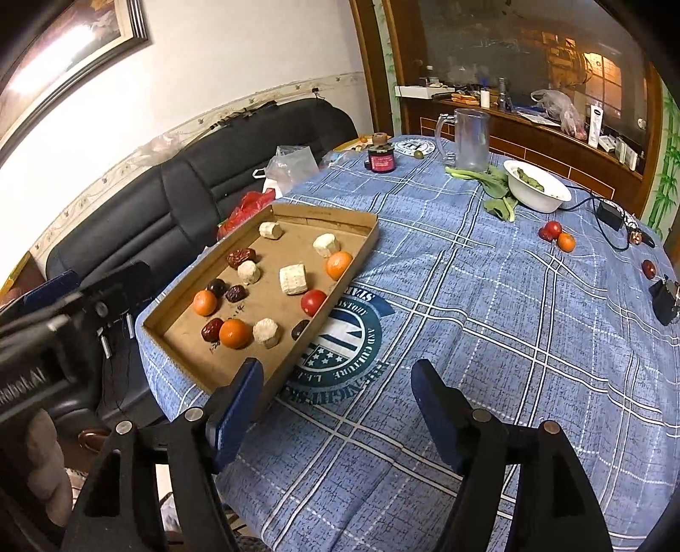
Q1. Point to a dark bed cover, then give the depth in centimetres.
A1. can't see any dark bed cover

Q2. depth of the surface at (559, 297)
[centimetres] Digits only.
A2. 24.8

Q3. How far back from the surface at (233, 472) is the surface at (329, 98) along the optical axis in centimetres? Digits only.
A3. 111.4

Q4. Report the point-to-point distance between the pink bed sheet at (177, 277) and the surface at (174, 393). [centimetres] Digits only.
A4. not in this picture

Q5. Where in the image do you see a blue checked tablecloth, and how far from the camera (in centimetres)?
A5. (488, 331), 24.5 cm

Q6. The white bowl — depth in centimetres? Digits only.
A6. 32.0

